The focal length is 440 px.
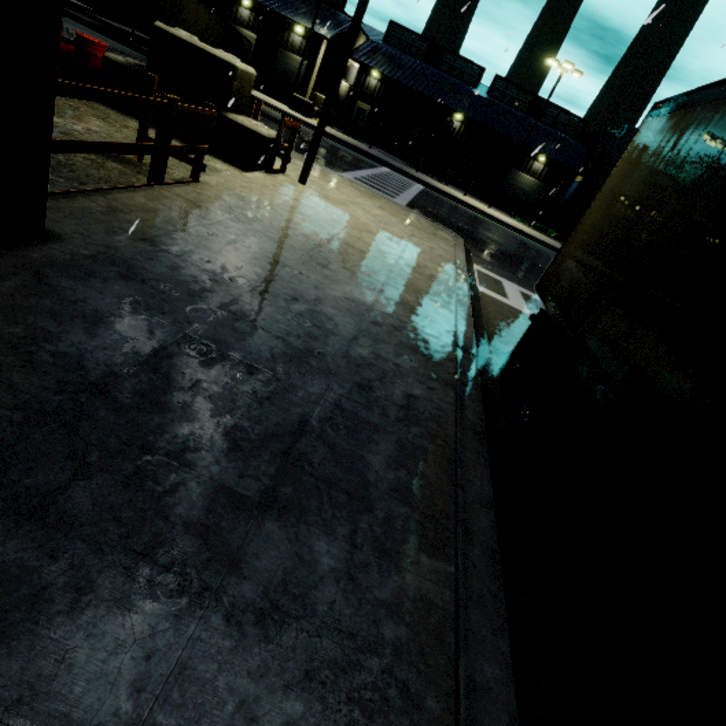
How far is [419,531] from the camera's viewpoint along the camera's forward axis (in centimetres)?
290

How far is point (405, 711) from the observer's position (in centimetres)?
198

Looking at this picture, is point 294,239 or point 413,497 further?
point 294,239

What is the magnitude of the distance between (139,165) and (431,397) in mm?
6371

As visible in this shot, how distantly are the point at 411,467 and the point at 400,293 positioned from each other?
4.01 metres

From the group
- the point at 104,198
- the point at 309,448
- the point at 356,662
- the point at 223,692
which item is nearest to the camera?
the point at 223,692

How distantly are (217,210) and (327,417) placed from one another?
14.8ft

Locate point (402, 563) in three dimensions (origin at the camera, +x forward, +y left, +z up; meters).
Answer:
(2.64, -0.24, -1.20)

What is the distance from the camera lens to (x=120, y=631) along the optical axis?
71.2 inches

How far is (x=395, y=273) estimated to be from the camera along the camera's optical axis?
7.74m

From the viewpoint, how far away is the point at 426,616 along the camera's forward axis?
7.89 ft

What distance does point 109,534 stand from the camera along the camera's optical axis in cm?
210

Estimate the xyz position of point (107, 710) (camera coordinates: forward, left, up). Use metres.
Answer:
(1.60, 0.91, -1.23)

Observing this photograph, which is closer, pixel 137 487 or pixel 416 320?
pixel 137 487

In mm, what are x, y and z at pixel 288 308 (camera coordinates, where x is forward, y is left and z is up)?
(4865, 812, 609)

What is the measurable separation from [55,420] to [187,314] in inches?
63.7

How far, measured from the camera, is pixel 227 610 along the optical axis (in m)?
2.03

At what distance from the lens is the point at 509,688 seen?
2.23 m

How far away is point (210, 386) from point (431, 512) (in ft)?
6.03

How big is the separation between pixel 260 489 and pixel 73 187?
466 centimetres

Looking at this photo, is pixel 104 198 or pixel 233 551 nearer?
pixel 233 551

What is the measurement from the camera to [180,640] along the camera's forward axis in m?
1.87

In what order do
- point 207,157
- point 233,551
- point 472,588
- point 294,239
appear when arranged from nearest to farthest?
point 233,551, point 472,588, point 294,239, point 207,157
